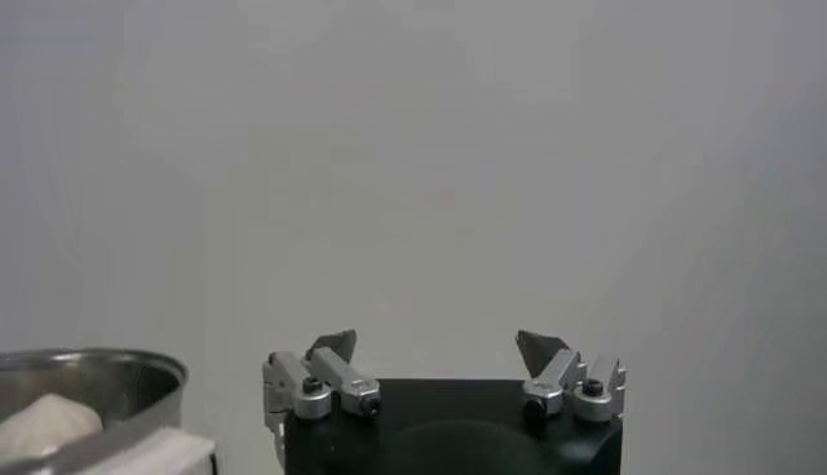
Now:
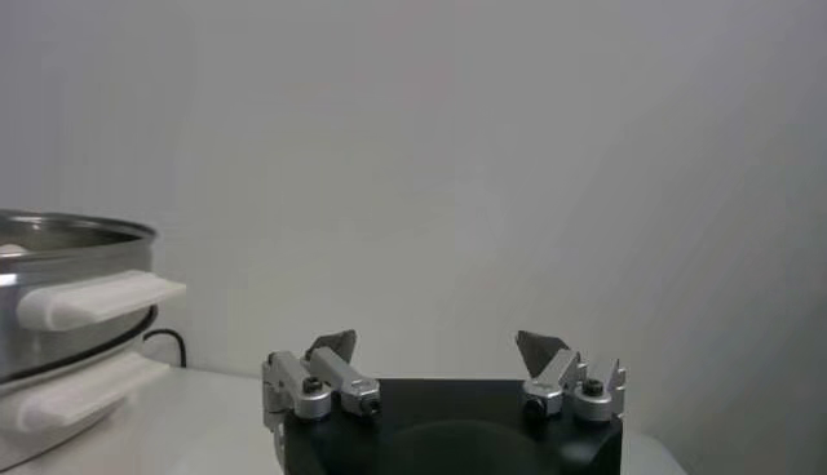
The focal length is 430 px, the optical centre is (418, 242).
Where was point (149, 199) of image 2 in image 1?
[182, 310]
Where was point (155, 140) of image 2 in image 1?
[187, 252]
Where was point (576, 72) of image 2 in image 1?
[598, 162]
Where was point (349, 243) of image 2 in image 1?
[379, 346]
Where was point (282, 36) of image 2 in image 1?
[304, 147]
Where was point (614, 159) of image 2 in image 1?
[647, 246]
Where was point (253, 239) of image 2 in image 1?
[283, 346]
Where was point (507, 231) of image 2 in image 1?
[542, 327]
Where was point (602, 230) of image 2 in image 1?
[644, 321]
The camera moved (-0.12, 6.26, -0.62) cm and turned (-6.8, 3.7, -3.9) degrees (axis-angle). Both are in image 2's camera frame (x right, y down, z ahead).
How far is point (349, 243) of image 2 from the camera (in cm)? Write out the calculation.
Match in image 1: (379, 346)
Lens distortion: small
With the camera's turn undone = (379, 346) rotated by (6.8, -3.7, 3.9) degrees = (347, 290)
Parallax in y = 290 - 243 = 47 px
Pixels from centre = 290 - 242 = 48 px
Depth = (focal length * move down - pixels from centre * move ahead) / parallax = (430 * 6.26 - 48 * (-0.62)) / 47 = (2691.8 - (-29.76)) / 47 = 2721.56 / 47 = 57.9 cm
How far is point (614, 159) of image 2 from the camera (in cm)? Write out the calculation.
Match in image 1: (647, 246)
Lens distortion: small
With the camera's turn undone = (647, 246) rotated by (6.8, -3.7, 3.9) degrees = (614, 210)
Parallax in y = 210 - 159 = 51 px
Pixels from centre = 210 - 242 = -32 px
Depth = (focal length * move down - pixels from centre * move ahead) / parallax = (430 * 6.26 - (-32) * (-0.62)) / 51 = (2691.8 - 19.84) / 51 = 2671.96 / 51 = 52.4 cm
